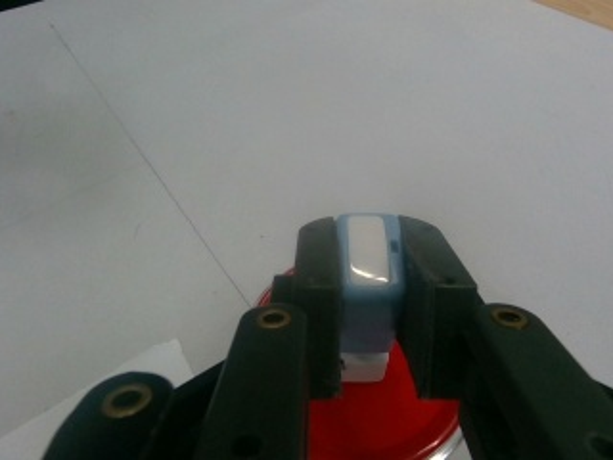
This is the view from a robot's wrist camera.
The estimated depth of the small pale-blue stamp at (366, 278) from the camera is 8.6 centimeters.
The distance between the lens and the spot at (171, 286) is 17.5 centimeters.
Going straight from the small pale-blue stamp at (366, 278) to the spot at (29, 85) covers 28.9 centimeters.
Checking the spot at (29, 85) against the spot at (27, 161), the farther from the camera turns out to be the spot at (29, 85).
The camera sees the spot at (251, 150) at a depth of 22.2 centimeters.
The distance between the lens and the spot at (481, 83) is 24.3 centimeters.
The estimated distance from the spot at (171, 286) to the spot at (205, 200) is 4.7 centimeters.
